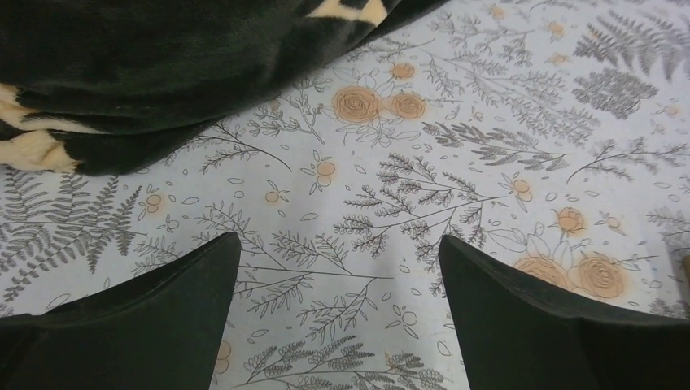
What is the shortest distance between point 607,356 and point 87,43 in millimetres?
255

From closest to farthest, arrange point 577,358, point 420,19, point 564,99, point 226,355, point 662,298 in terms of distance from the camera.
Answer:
1. point 577,358
2. point 226,355
3. point 662,298
4. point 564,99
5. point 420,19

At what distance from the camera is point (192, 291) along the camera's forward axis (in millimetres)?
102

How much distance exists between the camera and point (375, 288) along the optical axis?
0.209m

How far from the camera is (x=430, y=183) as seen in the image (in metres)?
0.245

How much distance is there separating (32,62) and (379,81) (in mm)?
226

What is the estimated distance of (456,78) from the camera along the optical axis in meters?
0.295

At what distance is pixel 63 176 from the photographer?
0.236m

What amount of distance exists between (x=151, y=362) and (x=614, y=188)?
0.968 ft

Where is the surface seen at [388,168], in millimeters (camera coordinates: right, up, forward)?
(30, 22, 250)

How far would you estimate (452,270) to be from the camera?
13.3 centimetres

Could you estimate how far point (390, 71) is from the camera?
0.296 meters

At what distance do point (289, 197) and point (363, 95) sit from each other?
108mm

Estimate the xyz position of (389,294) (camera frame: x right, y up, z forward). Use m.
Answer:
(0.025, -0.057, 0.207)

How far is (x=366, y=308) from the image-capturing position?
203mm

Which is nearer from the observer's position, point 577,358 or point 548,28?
point 577,358

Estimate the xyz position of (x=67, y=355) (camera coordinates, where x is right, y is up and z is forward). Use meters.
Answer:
(-0.046, -0.026, 0.057)

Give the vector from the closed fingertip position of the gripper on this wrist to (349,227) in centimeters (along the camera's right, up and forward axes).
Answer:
(0.4, 0.0, 7.7)

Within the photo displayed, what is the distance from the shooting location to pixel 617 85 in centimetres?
29.9

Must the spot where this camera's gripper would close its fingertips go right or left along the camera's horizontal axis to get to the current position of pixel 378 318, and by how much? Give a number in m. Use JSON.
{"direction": "right", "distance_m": 0.021}

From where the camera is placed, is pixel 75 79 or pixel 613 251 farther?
pixel 613 251

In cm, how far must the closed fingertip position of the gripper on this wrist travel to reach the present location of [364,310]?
7.1

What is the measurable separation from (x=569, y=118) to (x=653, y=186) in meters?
0.076

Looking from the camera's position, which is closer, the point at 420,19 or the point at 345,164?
the point at 345,164

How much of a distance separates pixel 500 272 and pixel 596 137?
0.236 metres

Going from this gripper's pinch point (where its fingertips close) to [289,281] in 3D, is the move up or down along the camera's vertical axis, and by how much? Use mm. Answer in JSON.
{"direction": "down", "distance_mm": 31}

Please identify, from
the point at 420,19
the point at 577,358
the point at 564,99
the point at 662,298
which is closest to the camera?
the point at 577,358
